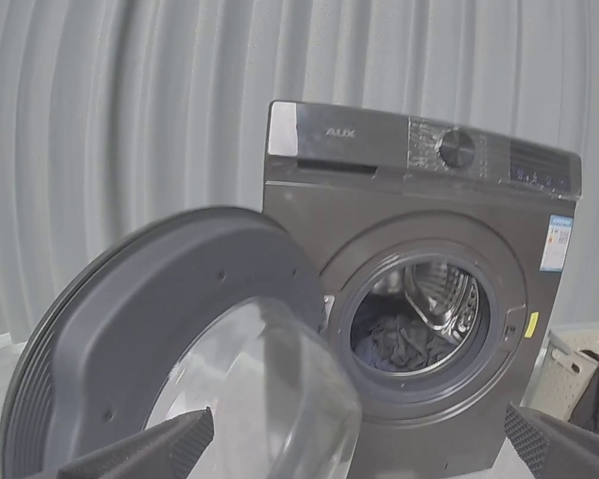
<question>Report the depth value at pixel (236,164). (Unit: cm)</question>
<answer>About 97.8 centimeters.</answer>
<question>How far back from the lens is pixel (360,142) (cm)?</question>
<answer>About 44.6 centimeters.</answer>
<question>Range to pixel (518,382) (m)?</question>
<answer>About 0.537 meters.</answer>
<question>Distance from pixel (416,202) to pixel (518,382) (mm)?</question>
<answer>About 486 millimeters.</answer>
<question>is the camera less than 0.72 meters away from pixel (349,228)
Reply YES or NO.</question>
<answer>YES.</answer>
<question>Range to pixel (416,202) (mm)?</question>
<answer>About 465 millimeters.</answer>
